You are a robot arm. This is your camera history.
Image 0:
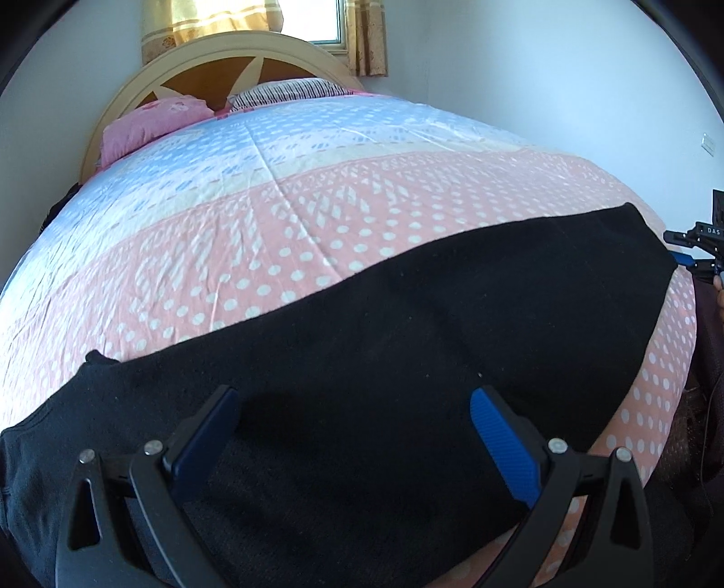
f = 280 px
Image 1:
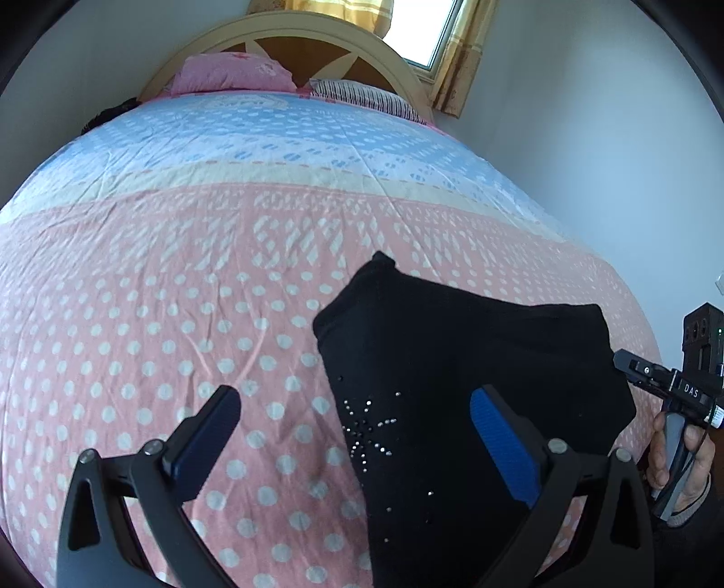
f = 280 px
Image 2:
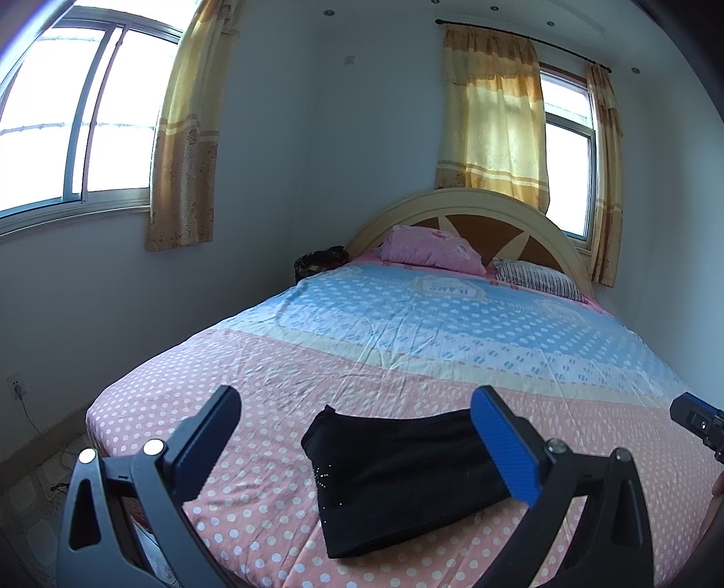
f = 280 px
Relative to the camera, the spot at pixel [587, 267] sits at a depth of 1.446 m.
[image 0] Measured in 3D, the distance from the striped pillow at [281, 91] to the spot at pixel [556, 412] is 1.534 m.
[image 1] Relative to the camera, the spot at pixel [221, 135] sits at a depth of 0.388 m.
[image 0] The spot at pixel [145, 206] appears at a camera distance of 0.295 m.
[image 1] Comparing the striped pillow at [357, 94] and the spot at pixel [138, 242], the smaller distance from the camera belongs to the spot at pixel [138, 242].
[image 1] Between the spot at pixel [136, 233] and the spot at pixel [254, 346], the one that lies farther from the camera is the spot at pixel [136, 233].
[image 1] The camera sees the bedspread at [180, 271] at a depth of 0.178 m.
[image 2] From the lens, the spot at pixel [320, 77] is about 1.681 m away.
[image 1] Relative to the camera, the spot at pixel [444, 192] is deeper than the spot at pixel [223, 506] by 0.339 m.
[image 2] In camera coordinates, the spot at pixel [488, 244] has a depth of 1.685 m.
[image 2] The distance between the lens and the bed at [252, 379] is 0.438 m.
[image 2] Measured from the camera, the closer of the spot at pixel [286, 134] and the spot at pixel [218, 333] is the spot at pixel [218, 333].
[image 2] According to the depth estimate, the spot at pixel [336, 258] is 1.751 m from the camera.
